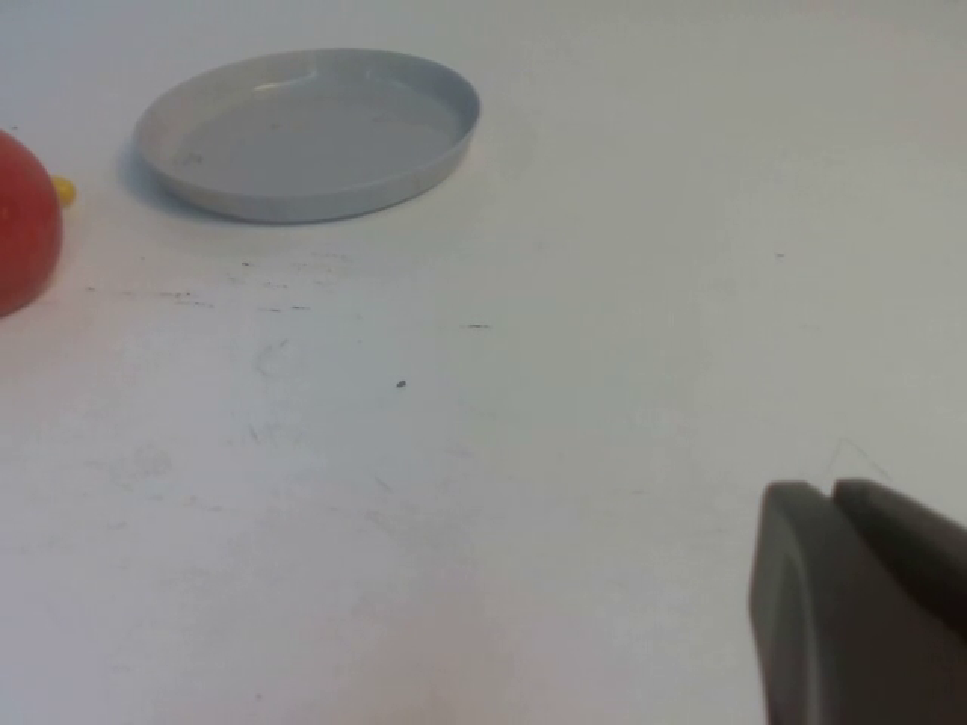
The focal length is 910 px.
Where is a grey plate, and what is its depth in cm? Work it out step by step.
Pixel: (310, 127)
Endpoints: (133, 145), (476, 127)
Span in pixels = sqrt((476 - 133)**2 + (145 - 127)**2) = 343 px
Physical span ~ 17.6 cm
Depth = focal length * physical span / span in pixels = 910 * 17.6 / 343 = 46.7 cm
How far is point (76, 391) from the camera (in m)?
0.352
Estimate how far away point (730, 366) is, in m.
0.348
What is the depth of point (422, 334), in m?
0.370
